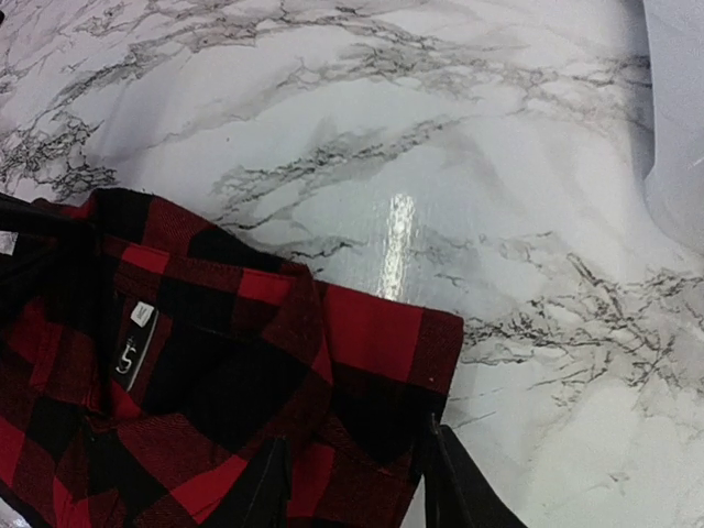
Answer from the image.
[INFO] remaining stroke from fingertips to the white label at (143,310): 57 millimeters.
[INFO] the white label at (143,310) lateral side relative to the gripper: Left.
